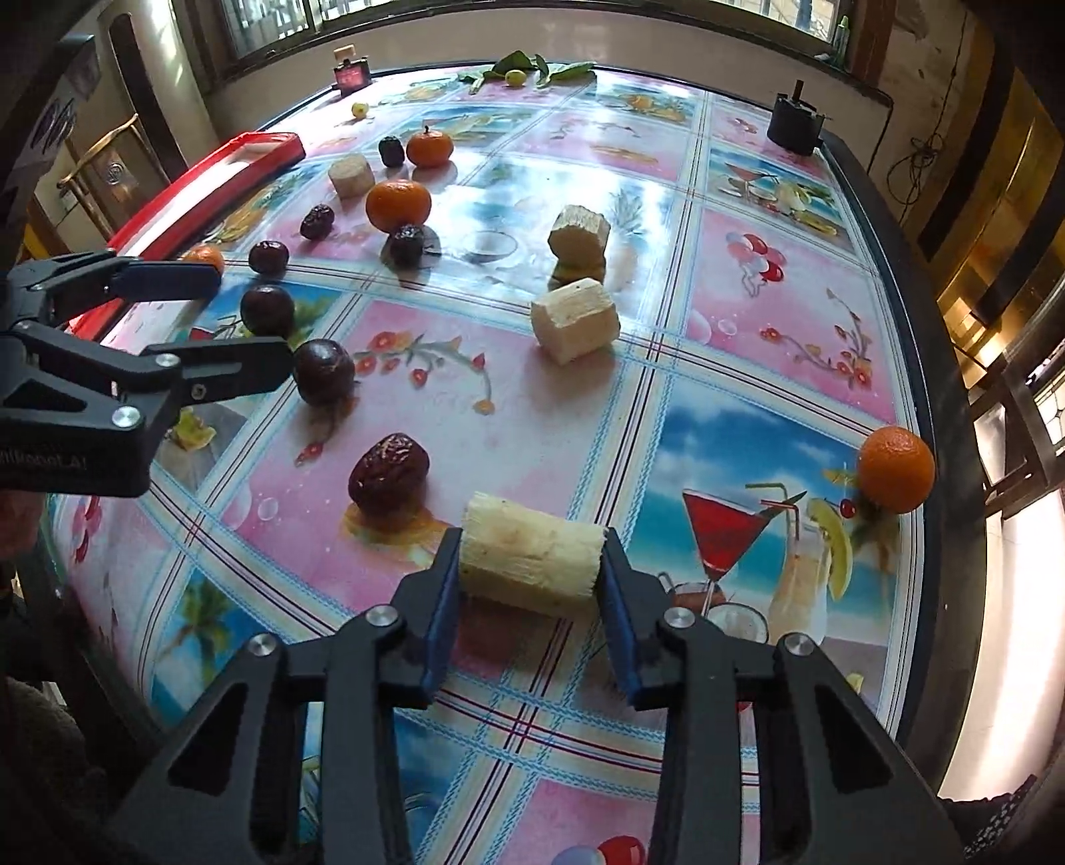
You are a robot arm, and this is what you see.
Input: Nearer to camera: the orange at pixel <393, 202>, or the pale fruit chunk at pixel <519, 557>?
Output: Should be the pale fruit chunk.
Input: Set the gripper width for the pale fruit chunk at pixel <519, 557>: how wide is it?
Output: Best guess: 1.4 inches.
